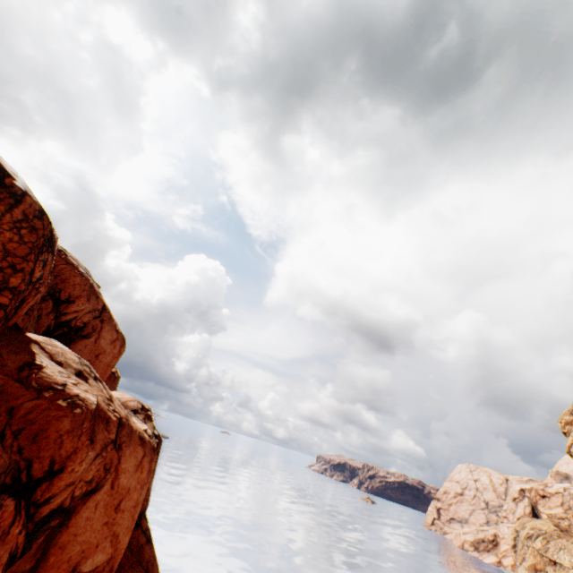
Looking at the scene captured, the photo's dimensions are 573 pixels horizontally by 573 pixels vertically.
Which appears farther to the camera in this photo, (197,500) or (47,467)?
(197,500)

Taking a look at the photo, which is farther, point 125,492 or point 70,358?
point 125,492

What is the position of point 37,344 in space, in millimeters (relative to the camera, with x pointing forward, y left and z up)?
(14633, 12735, -2949)

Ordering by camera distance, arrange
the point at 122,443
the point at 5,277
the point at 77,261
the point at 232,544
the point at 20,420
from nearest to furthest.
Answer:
1. the point at 20,420
2. the point at 5,277
3. the point at 122,443
4. the point at 77,261
5. the point at 232,544

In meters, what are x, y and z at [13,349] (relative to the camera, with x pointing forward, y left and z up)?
(11.91, 11.34, -2.62)

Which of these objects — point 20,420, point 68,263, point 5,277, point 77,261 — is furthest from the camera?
point 77,261

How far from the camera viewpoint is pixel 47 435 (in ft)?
36.1

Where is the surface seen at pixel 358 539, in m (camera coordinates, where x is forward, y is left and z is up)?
(68.88, -17.33, -60.80)

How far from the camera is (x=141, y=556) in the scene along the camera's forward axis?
939 inches

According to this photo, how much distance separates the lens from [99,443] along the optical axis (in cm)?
1384

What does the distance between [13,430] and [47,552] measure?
7298 millimetres

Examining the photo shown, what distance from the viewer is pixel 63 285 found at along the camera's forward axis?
22.8 meters

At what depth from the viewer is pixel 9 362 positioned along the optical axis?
11.3 m

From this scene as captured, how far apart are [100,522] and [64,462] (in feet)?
24.4

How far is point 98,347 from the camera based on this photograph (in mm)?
28875

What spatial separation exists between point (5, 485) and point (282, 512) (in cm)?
8062

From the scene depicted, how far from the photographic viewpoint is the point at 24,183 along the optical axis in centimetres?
1389

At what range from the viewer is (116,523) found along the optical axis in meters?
17.0

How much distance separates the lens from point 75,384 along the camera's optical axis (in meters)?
13.7

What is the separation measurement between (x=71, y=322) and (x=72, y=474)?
52.1 feet

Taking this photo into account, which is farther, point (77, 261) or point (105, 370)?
point (105, 370)

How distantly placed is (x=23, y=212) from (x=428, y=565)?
95294 millimetres

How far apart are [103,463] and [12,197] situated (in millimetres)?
13169
